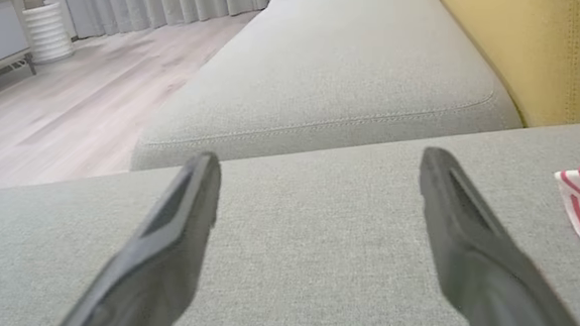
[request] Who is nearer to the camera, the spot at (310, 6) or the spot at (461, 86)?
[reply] The spot at (461, 86)
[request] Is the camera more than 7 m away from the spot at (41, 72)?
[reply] No
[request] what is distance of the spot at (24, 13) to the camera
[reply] 3.16 m
